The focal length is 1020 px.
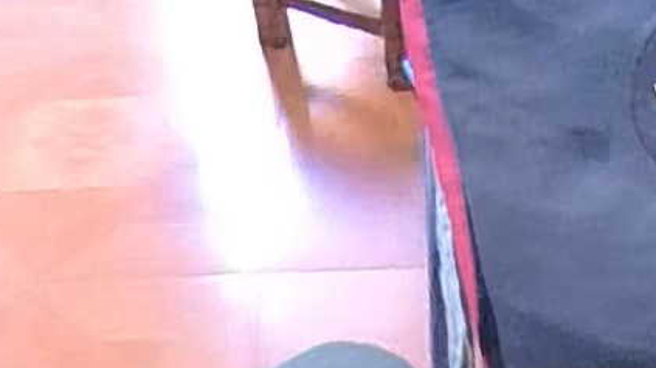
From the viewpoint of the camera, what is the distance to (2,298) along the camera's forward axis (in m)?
1.24

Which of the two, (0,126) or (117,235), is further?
(0,126)

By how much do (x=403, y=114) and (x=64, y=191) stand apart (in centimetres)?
47.6

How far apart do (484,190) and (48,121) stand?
3.572ft

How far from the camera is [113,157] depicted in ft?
4.70

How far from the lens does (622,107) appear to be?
0.55m

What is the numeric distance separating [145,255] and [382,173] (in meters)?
0.39

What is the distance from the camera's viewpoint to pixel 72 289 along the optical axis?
1232 millimetres

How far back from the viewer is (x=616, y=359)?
0.44 meters

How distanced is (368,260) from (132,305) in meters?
0.28

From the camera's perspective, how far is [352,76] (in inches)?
59.56

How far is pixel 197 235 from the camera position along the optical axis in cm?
133.0

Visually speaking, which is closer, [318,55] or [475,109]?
[475,109]

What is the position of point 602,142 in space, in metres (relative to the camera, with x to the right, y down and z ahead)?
(0.147, -0.022, 0.535)

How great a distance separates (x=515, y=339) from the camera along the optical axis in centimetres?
45.5

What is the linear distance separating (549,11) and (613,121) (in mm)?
98

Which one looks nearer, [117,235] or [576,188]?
[576,188]

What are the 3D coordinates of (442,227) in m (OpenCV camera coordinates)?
(0.064, 0.024, 0.565)

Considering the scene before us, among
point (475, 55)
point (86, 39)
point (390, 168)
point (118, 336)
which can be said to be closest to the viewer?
point (475, 55)

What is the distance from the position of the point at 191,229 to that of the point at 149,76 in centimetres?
31.3

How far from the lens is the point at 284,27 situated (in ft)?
5.15

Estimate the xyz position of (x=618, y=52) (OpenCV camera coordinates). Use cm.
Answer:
(16.7, -7.6, 57.2)

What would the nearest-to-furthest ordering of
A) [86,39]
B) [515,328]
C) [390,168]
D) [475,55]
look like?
[515,328] < [475,55] < [390,168] < [86,39]
